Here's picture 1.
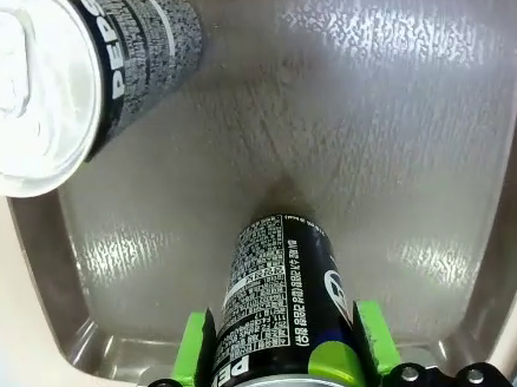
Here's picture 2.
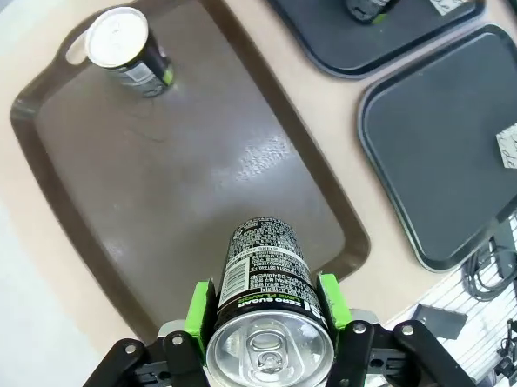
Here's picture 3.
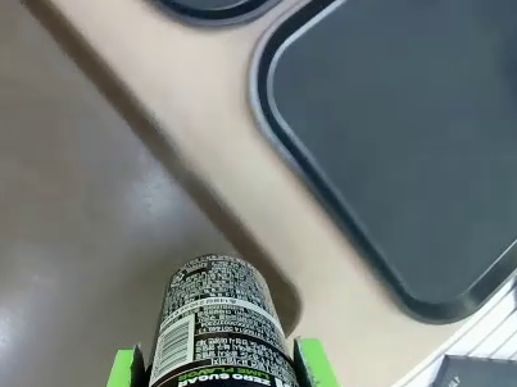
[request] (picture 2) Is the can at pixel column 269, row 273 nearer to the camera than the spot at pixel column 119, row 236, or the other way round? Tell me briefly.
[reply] That's the can at pixel column 269, row 273.
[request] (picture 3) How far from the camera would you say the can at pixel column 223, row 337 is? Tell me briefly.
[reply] Roughly 12.9 centimetres.
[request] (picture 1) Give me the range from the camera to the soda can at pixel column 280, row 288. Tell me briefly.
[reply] Somewhere near 14.1 centimetres.
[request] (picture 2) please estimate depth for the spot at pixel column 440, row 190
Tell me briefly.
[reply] Around 35.8 centimetres.
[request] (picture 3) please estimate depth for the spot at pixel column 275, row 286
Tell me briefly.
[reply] Approximately 32.9 centimetres.
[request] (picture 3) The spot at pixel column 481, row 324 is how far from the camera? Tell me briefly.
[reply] The spot at pixel column 481, row 324 sits about 52.5 centimetres away.
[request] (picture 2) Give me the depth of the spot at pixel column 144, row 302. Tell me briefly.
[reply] 34.7 centimetres or so.
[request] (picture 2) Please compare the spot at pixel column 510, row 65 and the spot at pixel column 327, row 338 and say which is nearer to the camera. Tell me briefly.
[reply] The spot at pixel column 327, row 338 is nearer the lens.
